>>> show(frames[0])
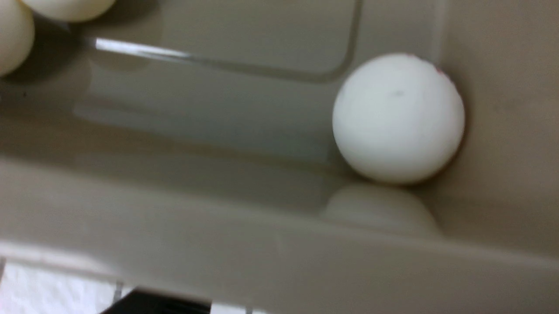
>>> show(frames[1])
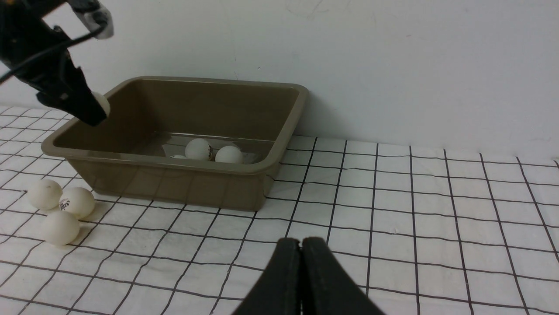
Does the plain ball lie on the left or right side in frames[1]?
left
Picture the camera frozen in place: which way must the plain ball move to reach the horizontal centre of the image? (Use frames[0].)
left
